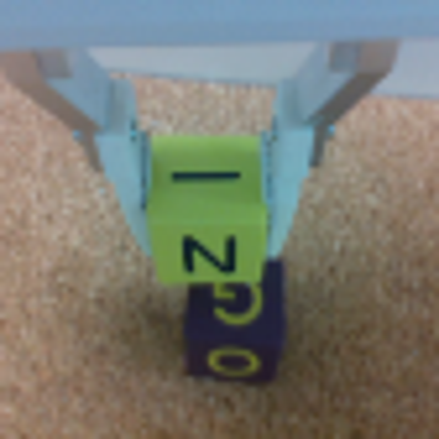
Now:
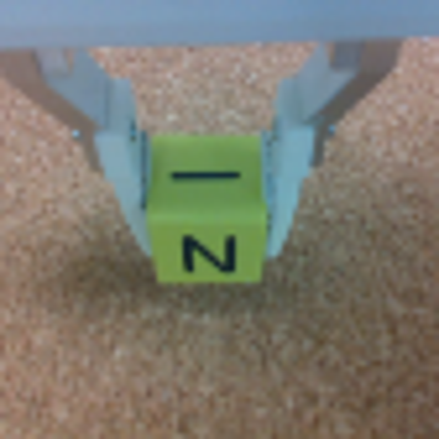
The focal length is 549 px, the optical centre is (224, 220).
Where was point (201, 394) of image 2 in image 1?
out of view
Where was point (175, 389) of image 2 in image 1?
out of view
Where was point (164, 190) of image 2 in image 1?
moved
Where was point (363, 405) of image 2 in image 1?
out of view
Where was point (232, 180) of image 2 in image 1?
moved
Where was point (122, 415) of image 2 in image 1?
out of view
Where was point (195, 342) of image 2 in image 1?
out of view
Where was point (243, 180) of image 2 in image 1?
moved
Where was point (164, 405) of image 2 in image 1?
out of view
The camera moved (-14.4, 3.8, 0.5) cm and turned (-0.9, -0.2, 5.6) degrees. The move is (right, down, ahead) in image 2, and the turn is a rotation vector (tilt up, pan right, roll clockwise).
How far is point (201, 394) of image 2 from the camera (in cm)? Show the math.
Same point in image 1: out of view, so can't triangulate
Estimated depth ~ 18.4 cm
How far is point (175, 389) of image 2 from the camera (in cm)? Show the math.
Same point in image 1: out of view, so can't triangulate
Estimated depth ~ 18.5 cm
